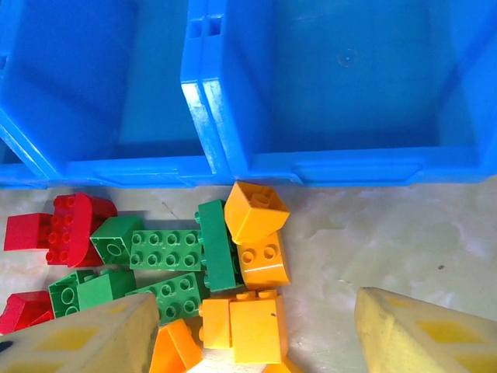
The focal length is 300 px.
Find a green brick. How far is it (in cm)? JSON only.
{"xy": [111, 240], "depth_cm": 25.1}
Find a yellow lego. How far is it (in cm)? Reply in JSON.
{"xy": [256, 213], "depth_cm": 19.3}
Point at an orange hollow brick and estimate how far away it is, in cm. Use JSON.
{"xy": [259, 334], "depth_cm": 19.5}
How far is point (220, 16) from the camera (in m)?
0.159
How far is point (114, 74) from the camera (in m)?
0.293
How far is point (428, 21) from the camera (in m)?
0.239
